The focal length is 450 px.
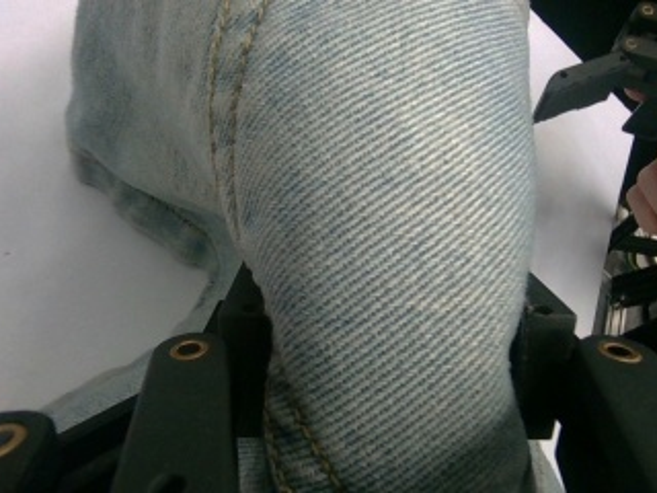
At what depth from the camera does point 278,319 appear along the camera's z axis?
0.068 metres

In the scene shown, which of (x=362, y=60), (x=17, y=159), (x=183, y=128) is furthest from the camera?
(x=17, y=159)

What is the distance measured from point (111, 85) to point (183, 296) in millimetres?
82

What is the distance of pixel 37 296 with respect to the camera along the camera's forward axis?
14.6cm

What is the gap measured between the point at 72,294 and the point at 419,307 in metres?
0.134

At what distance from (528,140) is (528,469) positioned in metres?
0.052

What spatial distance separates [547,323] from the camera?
7.3cm

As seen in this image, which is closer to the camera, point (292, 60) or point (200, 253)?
point (292, 60)

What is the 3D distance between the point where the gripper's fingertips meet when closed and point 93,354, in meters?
0.102

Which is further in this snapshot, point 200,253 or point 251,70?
point 200,253

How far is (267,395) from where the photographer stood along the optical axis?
7.1 cm

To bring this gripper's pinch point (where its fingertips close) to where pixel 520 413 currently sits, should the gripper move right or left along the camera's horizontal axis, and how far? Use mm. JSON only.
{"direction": "right", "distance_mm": 19}

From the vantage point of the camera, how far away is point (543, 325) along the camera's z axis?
0.073 m

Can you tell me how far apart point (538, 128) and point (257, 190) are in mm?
310

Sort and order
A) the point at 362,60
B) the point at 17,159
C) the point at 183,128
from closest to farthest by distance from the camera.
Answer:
the point at 362,60 < the point at 183,128 < the point at 17,159

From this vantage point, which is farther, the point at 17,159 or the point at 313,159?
the point at 17,159

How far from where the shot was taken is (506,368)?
0.218 ft

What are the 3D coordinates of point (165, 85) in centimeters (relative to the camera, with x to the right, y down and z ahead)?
(-3.0, -3.0, 8.3)

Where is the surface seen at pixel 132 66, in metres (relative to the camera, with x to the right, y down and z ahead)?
(-0.042, -0.038, 0.095)

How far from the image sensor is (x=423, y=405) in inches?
2.43

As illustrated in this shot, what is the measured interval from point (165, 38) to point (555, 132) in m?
0.321

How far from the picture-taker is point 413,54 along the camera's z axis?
61 mm

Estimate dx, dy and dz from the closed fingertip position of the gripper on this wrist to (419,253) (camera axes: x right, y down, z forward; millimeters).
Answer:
(0, -5, -51)

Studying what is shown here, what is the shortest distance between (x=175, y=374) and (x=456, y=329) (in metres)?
0.041

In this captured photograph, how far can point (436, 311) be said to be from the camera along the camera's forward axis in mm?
61

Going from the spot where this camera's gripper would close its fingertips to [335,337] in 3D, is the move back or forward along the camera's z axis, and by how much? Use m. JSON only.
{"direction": "back", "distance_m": 0.049}

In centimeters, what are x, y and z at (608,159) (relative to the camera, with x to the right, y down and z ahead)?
(22.5, -7.0, 35.1)
